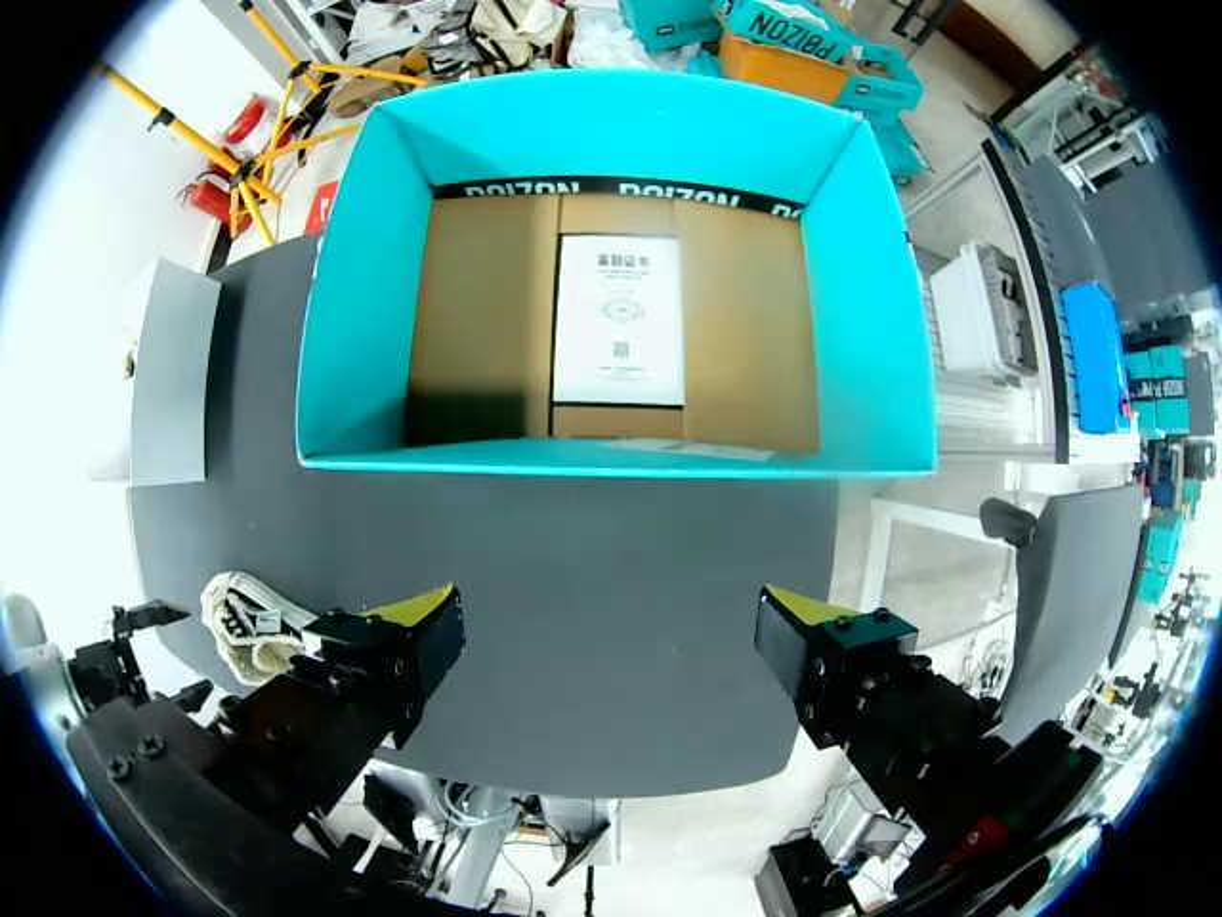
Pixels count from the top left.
How far should the jaws open to grab the white card?
A) 21.1 centimetres B) 5.9 centimetres C) 3.1 centimetres D) 11.1 centimetres
D
What depth does the camera see the white card at?
A) 55.4 centimetres B) 34.7 centimetres C) 13.6 centimetres D) 21.7 centimetres
B
From where this photo was taken, how far away is the shoebox?
A) 14.0 centimetres B) 7.8 centimetres C) 25.0 centimetres
C
